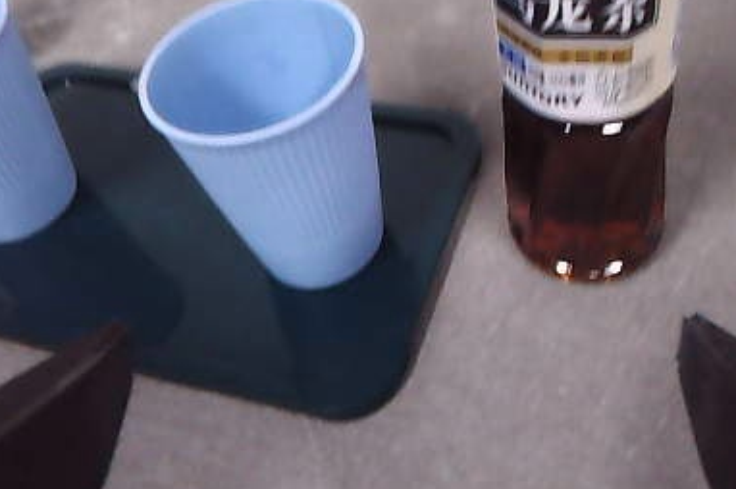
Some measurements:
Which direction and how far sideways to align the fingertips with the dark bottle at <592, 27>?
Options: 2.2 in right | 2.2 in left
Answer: 2.2 in right
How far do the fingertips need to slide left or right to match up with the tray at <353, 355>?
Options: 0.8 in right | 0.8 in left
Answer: 0.8 in left
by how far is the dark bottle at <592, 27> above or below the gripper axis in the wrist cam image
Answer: 0.4 in up
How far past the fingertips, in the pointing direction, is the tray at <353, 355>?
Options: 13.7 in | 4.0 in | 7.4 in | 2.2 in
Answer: 7.4 in
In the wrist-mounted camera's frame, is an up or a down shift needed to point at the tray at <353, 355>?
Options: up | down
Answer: down
